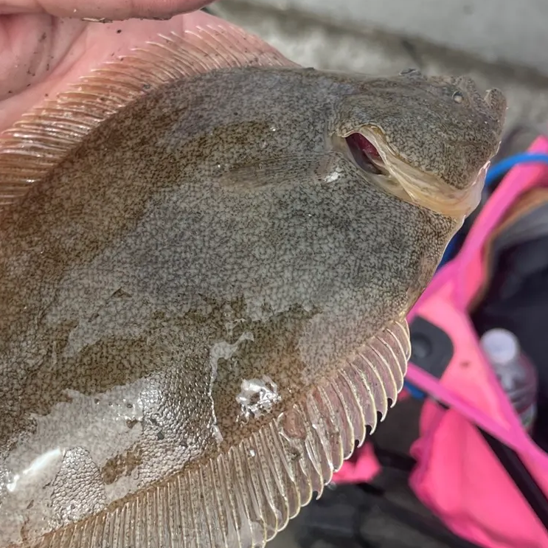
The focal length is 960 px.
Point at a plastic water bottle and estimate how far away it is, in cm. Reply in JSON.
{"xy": [513, 372], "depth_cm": 101.8}
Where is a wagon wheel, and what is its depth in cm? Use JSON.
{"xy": [363, 538], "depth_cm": 114.7}
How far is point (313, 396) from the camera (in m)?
0.70
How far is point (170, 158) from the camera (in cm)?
72.2
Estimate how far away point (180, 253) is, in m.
0.69
